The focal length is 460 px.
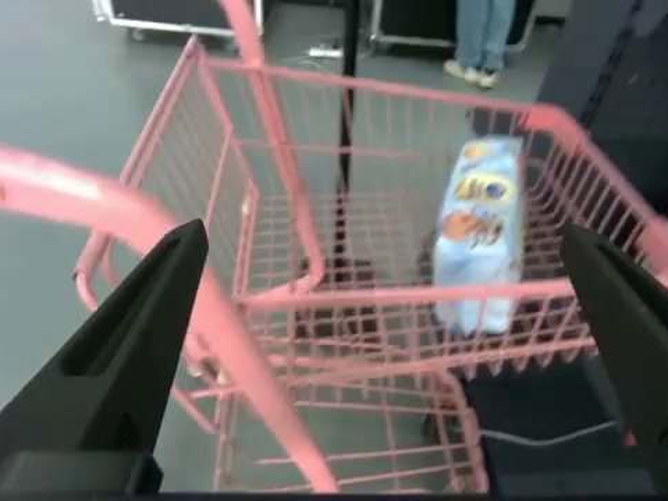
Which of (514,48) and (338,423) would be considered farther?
(514,48)

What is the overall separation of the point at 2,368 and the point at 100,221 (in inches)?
43.81

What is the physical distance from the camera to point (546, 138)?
60.9 centimetres

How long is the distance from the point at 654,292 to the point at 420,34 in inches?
96.78

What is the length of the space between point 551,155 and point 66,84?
2068mm

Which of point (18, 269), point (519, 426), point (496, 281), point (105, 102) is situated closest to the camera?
point (496, 281)

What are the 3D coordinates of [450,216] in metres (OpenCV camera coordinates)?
(0.113, -0.033, 0.449)

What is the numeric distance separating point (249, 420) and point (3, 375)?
1.974ft

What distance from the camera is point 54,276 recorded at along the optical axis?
1.26 meters

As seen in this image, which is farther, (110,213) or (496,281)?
(496,281)

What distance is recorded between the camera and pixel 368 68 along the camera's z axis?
2.25 metres

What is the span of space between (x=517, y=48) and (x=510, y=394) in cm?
205.6

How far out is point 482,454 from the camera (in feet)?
2.72

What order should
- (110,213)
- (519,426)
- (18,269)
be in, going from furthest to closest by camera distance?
1. (18,269)
2. (519,426)
3. (110,213)

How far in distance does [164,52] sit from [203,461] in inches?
78.48

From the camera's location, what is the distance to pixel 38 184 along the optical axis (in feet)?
0.67

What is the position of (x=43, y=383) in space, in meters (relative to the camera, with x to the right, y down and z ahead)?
(-0.048, 0.022, 0.078)

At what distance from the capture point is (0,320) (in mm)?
1154

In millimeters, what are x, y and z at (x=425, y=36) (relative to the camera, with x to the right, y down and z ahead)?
(451, -1063, 2287)

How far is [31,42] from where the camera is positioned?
220.8 cm

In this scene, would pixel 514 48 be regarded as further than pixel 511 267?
Yes

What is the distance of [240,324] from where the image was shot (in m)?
0.28

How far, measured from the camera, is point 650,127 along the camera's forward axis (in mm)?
590
